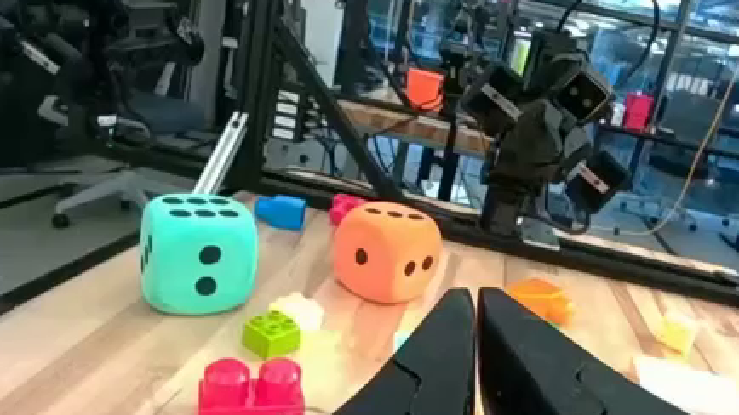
Camera-to-pixel (38, 176) range in centimetres? Digits only.
316.0
Which one is less deep in the scene, pixel (499, 198) or pixel (521, 143)?
pixel (521, 143)
Can you measure pixel (499, 198) to pixel (460, 250) in centimetres? Digits only.
8.9
camera-to-pixel (460, 250) minus camera-to-pixel (395, 320) in centimetres? Digits only.
20.8
how far pixel (634, 140) from pixel (103, 364)
Give it in centimetres. Digits only.
483.5
Is it pixel (634, 140) or pixel (103, 364) that's farther from the camera?
pixel (634, 140)
